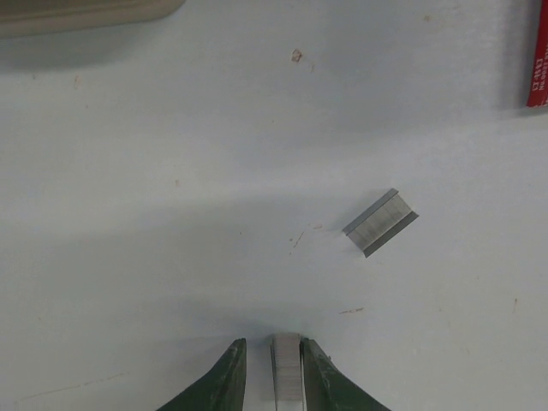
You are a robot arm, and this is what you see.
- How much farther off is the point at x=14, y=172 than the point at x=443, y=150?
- around 0.020 m
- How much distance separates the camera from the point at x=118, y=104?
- around 0.128 m
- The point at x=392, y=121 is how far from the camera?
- around 0.122 m
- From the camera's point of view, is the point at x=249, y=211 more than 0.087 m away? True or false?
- true
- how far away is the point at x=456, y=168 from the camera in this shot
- around 0.128 m
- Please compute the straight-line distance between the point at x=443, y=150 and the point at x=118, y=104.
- around 0.125 m
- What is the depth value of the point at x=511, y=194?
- around 0.130 m
